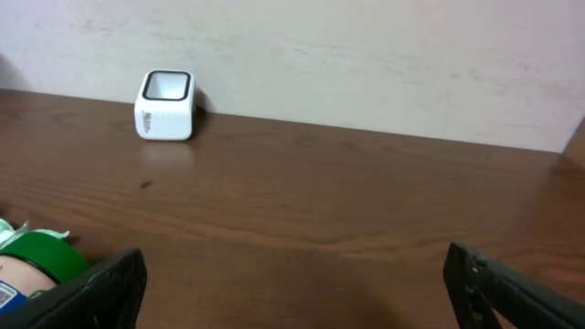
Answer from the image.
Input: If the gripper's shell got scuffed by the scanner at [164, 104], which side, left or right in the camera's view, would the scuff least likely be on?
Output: right
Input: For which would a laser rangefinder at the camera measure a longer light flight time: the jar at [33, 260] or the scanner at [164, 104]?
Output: the scanner
